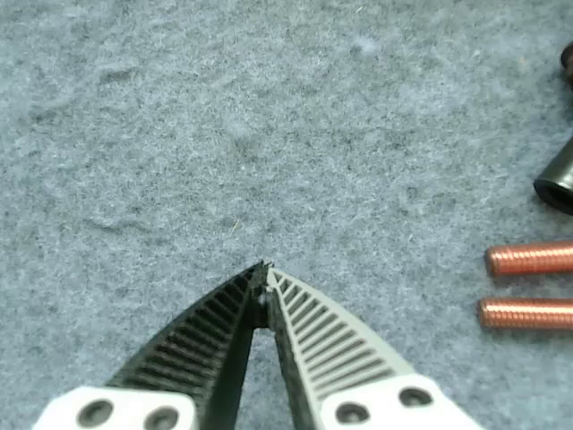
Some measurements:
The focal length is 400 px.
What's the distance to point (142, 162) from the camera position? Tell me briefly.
About 15.2 cm.
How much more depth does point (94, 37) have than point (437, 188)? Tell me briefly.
By about 2.8 cm.
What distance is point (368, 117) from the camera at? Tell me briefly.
It's roughly 13.9 cm from the lens.
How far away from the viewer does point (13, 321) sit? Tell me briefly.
It's roughly 15.5 cm from the lens.
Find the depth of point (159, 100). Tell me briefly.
Somewhere near 15.3 cm.
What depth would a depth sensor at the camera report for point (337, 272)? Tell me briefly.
About 13.6 cm.
